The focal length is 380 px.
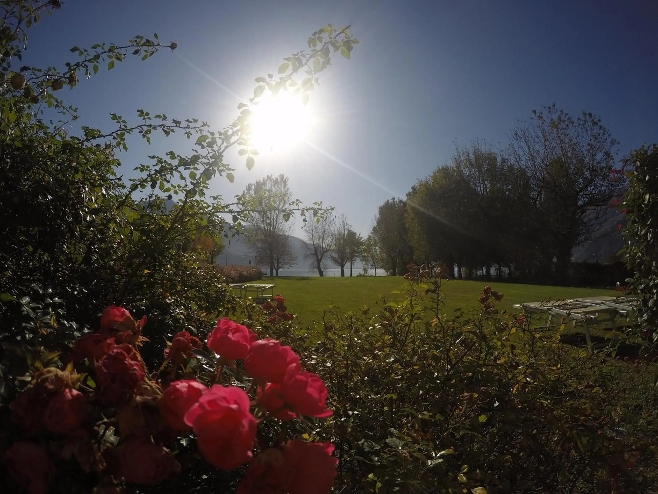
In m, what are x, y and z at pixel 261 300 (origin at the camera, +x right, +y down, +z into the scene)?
(-1.11, 0.87, 6.20)

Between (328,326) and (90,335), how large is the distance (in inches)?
79.0

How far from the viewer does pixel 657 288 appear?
4.44 meters

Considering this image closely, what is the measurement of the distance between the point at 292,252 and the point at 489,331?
1960 inches

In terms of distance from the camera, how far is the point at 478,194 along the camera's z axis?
3062 centimetres

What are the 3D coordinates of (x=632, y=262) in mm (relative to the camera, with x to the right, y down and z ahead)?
(3870, 200, 4828)

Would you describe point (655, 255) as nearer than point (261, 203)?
No

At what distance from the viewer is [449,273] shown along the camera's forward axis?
2.83 m

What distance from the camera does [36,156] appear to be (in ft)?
5.81

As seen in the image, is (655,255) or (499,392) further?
(655,255)

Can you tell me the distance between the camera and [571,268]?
2905 centimetres

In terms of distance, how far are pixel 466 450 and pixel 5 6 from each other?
326 centimetres

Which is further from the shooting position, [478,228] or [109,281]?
[478,228]

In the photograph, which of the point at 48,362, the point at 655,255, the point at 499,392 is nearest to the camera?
the point at 48,362

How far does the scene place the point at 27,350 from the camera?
706 millimetres

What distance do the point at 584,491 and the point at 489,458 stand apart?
89 cm

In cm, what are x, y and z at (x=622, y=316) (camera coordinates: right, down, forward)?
(576, 135, 742)

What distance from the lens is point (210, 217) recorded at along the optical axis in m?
2.83

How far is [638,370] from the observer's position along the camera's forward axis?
4.78 meters

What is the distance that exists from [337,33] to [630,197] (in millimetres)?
4608

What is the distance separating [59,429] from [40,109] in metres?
3.14

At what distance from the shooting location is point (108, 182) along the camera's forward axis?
202cm

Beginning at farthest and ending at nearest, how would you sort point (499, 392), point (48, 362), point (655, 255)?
point (655, 255)
point (499, 392)
point (48, 362)
